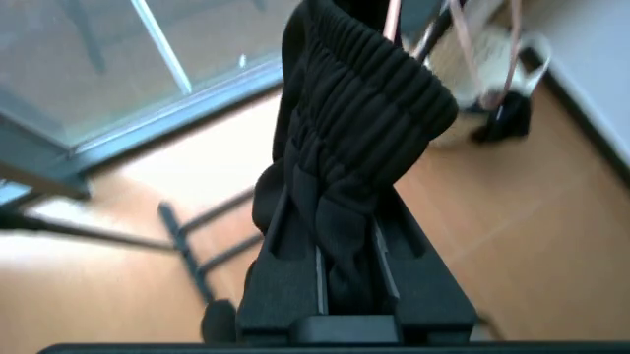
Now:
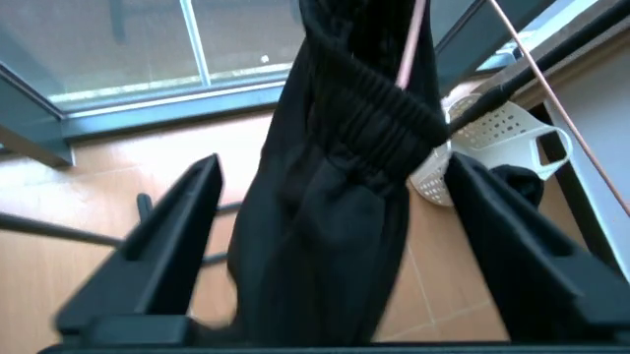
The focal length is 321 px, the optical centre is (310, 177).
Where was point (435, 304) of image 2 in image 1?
[456, 236]
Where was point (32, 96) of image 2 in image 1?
[40, 141]
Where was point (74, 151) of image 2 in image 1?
[91, 182]
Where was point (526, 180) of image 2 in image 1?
[512, 99]
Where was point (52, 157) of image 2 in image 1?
[74, 192]
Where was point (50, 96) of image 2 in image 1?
[58, 136]
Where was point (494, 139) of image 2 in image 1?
[474, 68]
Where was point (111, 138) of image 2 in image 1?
[118, 161]
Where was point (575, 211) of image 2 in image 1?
[570, 118]
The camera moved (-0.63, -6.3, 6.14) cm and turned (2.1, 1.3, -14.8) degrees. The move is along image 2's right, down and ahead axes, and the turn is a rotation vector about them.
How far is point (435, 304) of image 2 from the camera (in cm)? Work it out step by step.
In image 1: (456, 236)
Lens distortion: small
With the camera's turn undone = (456, 236) rotated by (-2.1, -1.3, 14.8) degrees = (427, 282)
Disparity in y = 282 - 304 = -22 px
Pixels from centre = 282 - 177 = 105 px
Depth = (focal length × move down - pixels from centre × move ahead) / disparity = (321 × (-6.3) - 105 × 6.14) / (-22) = (-2022.3 - 644.7) / (-22) = -2667 / (-22) = 121.2 cm
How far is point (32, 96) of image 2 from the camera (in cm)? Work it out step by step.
In image 1: (40, 141)
Lens distortion: small
With the camera's turn undone = (40, 141) rotated by (-2.1, -1.3, 14.8) degrees = (46, 83)
Disparity in x = 46 - 32 = 14 px
Pixels from centre = 46 - 310 = -264 px
Depth = (focal length × move right - pixels from centre × move ahead) / disparity = (321 × (-0.63) - (-264) × 6.14) / 14 = (-202.23 - (-1620.96)) / 14 = 1418.73 / 14 = 101.3 cm
